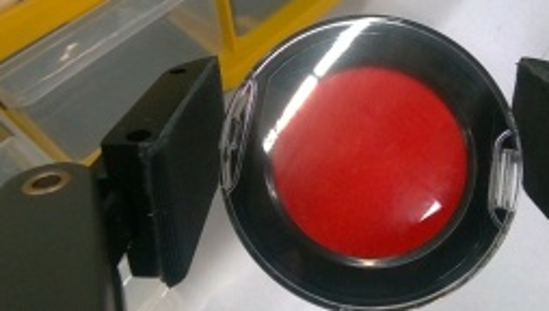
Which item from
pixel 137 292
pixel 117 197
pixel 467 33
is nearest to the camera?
pixel 117 197

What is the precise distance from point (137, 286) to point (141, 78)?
108 millimetres

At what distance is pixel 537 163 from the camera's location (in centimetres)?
9.4

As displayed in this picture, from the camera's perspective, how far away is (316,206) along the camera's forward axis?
3.44 inches

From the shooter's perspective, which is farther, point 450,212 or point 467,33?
point 467,33

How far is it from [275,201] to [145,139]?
0.083 feet

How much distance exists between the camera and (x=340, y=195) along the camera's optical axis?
0.087 metres

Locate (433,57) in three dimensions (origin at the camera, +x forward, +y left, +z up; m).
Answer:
(0.088, -0.031, 0.019)

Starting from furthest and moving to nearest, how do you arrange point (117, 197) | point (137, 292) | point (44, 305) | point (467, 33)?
1. point (467, 33)
2. point (137, 292)
3. point (117, 197)
4. point (44, 305)

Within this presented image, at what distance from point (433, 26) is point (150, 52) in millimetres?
206

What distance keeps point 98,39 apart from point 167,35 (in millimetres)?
55

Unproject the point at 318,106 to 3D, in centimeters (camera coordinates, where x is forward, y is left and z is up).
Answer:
(9.0, -0.9, 0.9)

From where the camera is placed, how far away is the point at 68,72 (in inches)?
7.91

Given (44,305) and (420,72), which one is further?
(420,72)

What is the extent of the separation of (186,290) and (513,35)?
0.285 meters

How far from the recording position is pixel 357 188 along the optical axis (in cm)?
8.7

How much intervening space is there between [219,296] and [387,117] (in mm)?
182

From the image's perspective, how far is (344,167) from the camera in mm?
88

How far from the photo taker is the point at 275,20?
1.017ft

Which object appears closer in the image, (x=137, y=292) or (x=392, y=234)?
(x=392, y=234)

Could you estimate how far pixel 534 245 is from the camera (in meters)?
0.247

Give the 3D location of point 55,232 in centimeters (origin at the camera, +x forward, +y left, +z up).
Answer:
(6.7, 2.9, -1.0)

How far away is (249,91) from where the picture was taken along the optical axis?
9.1 cm
